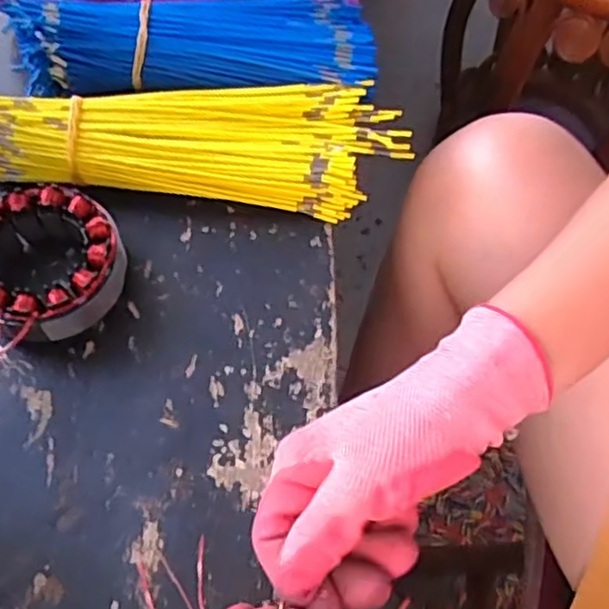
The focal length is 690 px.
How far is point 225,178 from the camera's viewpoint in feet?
1.389

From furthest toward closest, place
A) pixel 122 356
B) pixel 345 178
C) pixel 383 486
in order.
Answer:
1. pixel 345 178
2. pixel 122 356
3. pixel 383 486

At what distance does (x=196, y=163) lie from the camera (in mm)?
422

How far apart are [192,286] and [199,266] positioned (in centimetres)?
1.5

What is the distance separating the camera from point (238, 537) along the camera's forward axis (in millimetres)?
334

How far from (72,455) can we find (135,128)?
0.200 metres

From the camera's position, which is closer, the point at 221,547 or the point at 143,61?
the point at 221,547

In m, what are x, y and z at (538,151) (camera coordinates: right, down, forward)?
(0.150, -0.098, 0.450)

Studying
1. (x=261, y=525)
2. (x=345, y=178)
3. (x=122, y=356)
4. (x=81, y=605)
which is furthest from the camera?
(x=345, y=178)

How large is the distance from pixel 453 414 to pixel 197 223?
221mm

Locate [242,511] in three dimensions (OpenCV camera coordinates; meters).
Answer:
(-0.031, 0.104, 0.340)

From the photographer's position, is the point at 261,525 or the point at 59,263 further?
the point at 59,263

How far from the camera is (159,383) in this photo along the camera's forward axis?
1.236 feet

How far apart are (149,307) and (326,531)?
0.192m

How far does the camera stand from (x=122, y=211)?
0.432 m

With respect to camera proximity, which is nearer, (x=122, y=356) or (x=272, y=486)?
(x=272, y=486)

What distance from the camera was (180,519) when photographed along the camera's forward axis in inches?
13.35

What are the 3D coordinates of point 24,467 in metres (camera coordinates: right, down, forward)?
(-0.147, 0.086, 0.352)

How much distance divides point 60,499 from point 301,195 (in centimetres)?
22.4

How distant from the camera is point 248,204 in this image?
0.431m

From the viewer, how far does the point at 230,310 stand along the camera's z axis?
0.400 m

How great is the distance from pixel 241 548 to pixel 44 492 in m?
0.107

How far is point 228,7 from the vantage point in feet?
1.582
